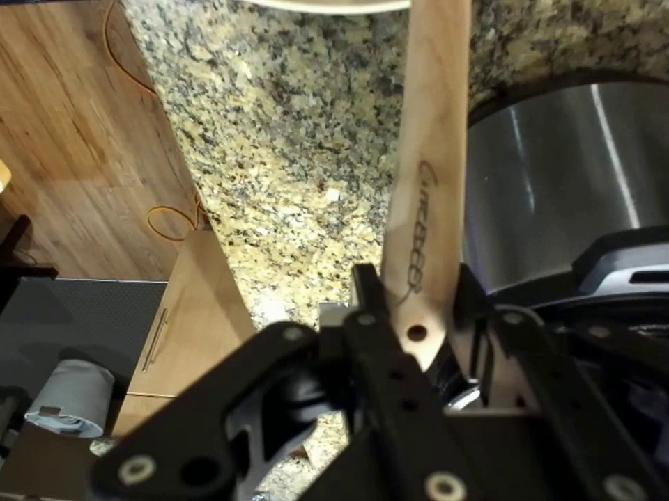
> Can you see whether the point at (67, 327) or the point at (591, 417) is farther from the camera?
the point at (67, 327)
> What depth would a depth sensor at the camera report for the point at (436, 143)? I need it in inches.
around 5.7 inches
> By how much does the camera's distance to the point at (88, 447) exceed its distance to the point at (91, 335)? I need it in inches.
around 18.1 inches
